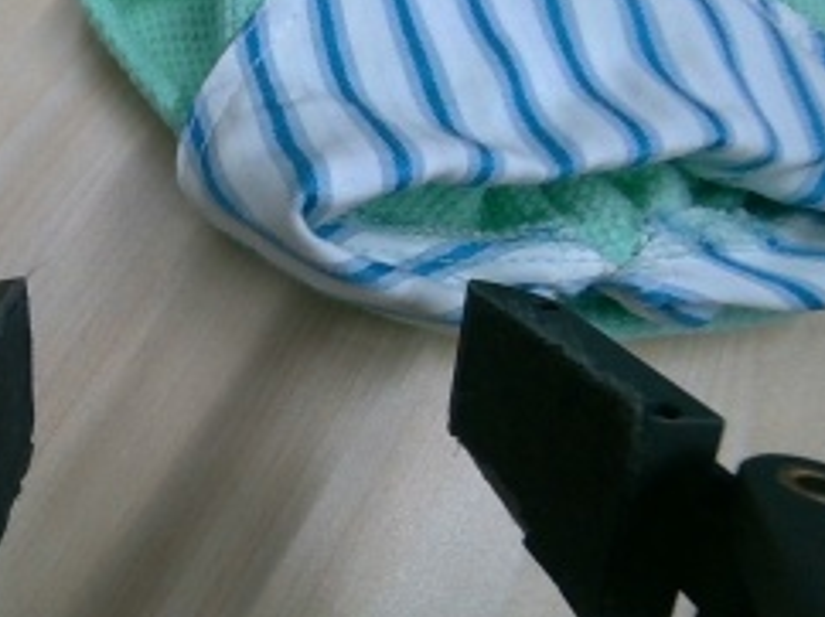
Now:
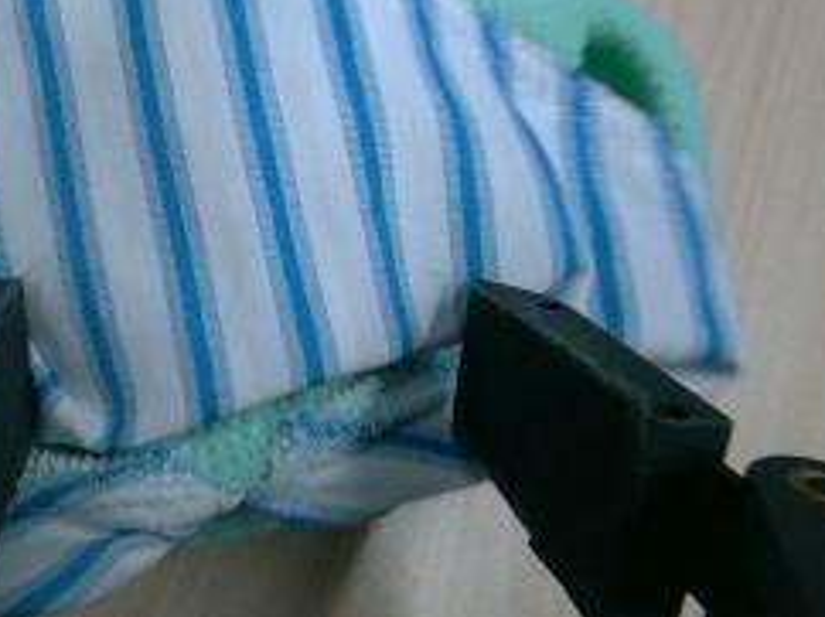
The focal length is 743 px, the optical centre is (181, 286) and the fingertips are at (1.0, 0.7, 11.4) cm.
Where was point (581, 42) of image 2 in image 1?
out of view
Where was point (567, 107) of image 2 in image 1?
[818, 55]
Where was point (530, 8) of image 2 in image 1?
out of view
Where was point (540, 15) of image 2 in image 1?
out of view
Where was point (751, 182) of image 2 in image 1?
out of view
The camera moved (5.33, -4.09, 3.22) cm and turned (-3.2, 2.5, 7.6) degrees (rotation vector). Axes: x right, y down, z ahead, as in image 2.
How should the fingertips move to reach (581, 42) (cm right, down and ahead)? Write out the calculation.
Same point in image 1: out of view, so can't triangulate
Depth ≈ 13.6 cm
Right of the camera = (x − centre x) × depth ÷ focal length = (581 − 181) × 13.6 ÷ 743 = 7.3 cm
Down from the camera = (y − centre y) × depth ÷ focal length = (42 − 286) × 13.6 ÷ 743 = -4.5 cm
From the fingertips = (right, down, depth) − fingertips = (7.3, -4.5, 13.6) − (1.0, 0.7, 11.4) = (6.3, -5.2, 2.2) cm
Would the fingertips close on that exact spot? no
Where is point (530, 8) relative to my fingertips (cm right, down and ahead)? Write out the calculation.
Same point in image 1: out of view, so can't triangulate
Depth ≈ 13.1 cm
Right of the camera = (x − centre x) × depth ÷ focal length = (530 − 181) × 13.1 ÷ 743 = 6.2 cm
Down from the camera = (y − centre y) × depth ÷ focal length = (8 − 286) × 13.1 ÷ 743 = -4.9 cm
From the fingertips = (right, down, depth) − fingertips = (6.2, -4.9, 13.1) − (1.0, 0.7, 11.4) = (5.2, -5.6, 1.7) cm
Would the fingertips close on that exact spot? no
